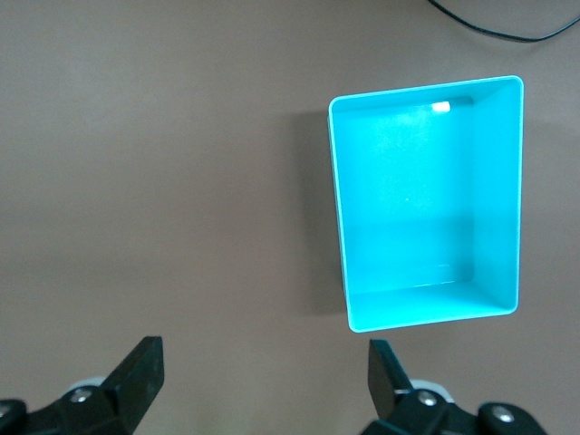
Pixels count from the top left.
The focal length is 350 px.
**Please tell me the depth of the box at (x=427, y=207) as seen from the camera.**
Approx. 55.9 cm

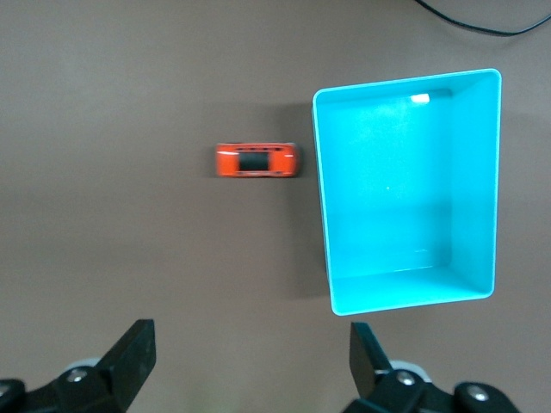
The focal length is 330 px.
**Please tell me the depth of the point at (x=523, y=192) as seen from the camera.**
Approx. 55.8 cm

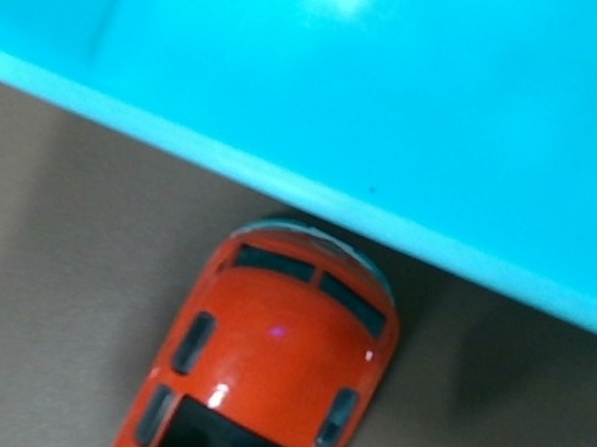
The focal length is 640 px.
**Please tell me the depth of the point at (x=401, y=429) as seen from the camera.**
Approx. 18.6 cm

